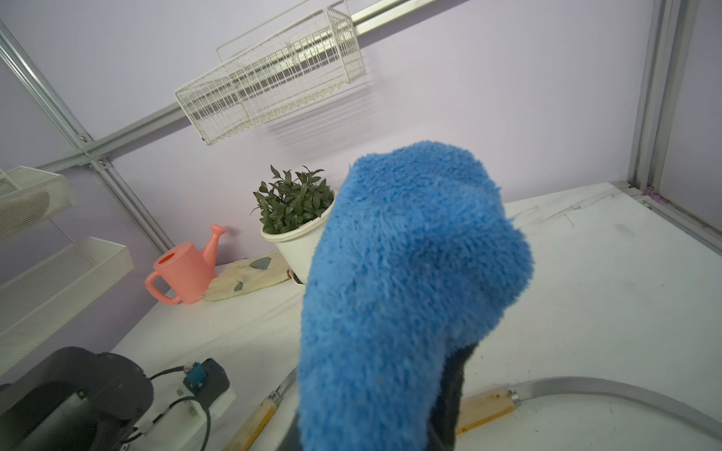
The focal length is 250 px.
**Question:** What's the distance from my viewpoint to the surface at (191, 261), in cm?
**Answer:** 63.0

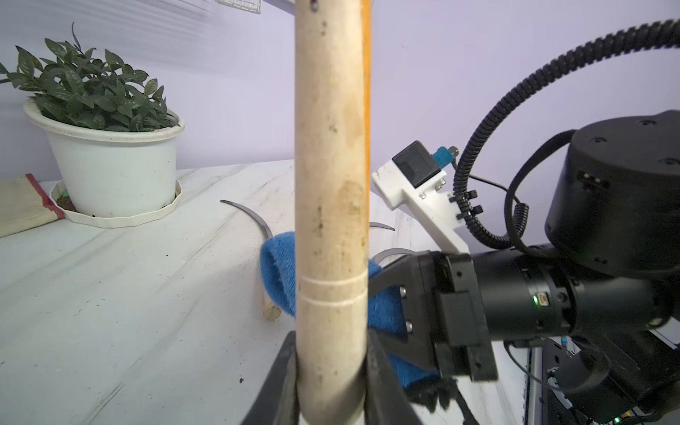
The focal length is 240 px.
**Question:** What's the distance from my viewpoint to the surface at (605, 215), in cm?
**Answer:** 12.1

